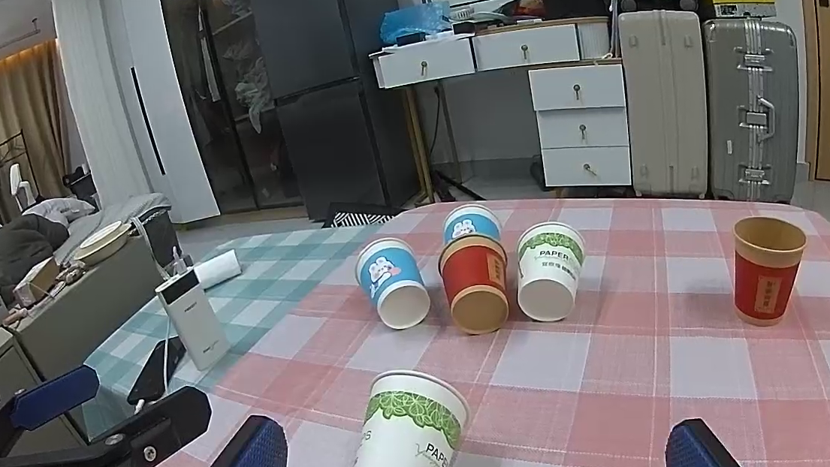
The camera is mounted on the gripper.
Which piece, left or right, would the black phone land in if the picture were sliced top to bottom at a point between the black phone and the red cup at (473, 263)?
left
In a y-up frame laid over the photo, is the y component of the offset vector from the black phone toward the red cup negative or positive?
positive
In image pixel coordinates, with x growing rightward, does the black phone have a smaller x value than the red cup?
yes
